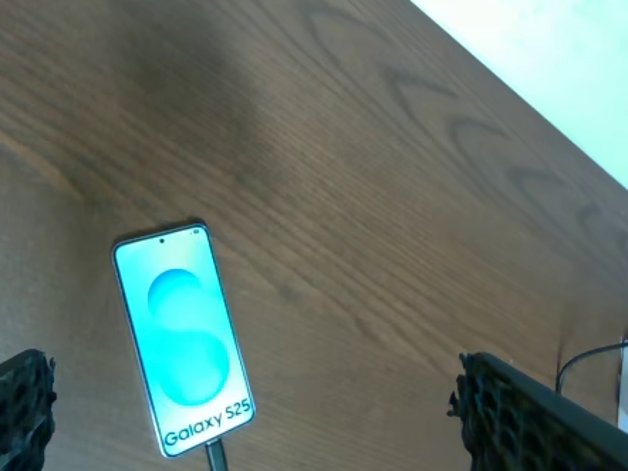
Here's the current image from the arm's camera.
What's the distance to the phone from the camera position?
Roughly 12.4 in.
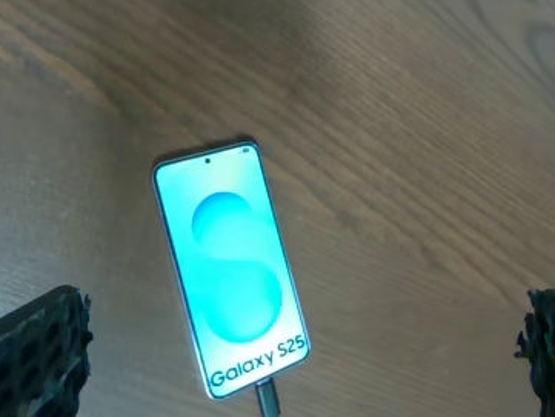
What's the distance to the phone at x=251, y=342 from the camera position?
Roughly 12.1 in.
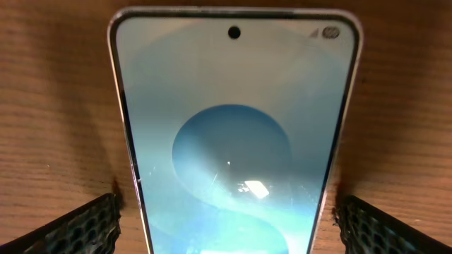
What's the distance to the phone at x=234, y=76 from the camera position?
Roughly 2.7 in.
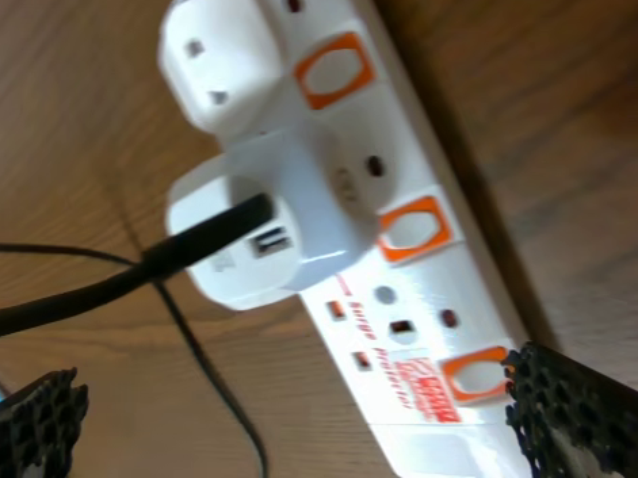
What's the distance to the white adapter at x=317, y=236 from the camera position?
Roughly 4.6 in.
